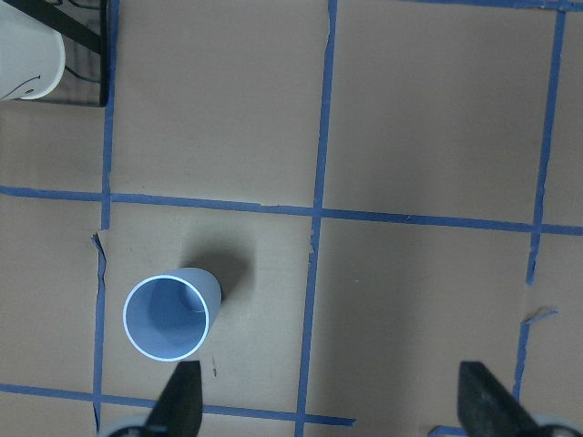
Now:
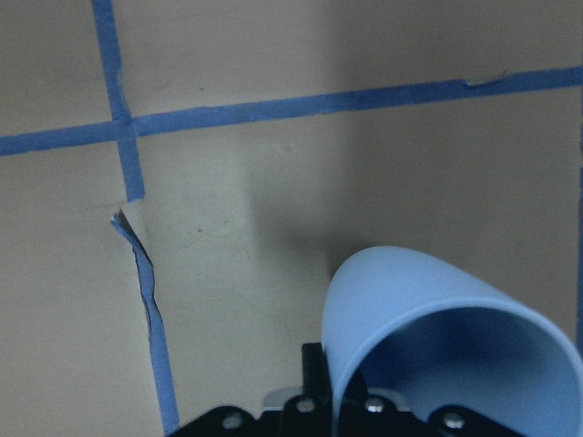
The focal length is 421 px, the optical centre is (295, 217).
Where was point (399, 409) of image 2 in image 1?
on the gripper
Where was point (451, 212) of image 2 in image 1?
[308, 245]
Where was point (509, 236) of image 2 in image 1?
[338, 260]
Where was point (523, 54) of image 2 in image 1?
[346, 170]
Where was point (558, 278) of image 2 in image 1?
[364, 284]
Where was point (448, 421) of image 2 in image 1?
on the gripper
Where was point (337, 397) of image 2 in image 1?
on the gripper
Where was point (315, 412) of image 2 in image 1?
on the gripper
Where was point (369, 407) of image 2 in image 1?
on the gripper
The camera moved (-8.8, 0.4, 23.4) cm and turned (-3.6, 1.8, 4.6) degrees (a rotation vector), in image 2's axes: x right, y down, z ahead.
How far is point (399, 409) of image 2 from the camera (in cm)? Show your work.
In image 1: it moves with the camera, so can't triangulate
Depth by eye ≈ 11.4 cm
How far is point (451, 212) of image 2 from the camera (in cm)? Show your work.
In image 1: (308, 245)
Lens distortion: small
Without the rotation = (308, 245) rotated by (3.6, -1.8, -4.6) degrees = (296, 218)
Parallax in x = 296 − 451 = -155 px
Pixels from centre = 296 − 295 = 1 px
Depth = (focal length × move right − pixels from centre × move ahead) / parallax = (421 × (-8.8) − 1 × 23.4) / (-155) = (-3704.8 − 23.4) / (-155) = -3728.2 / (-155) = 24.1 cm
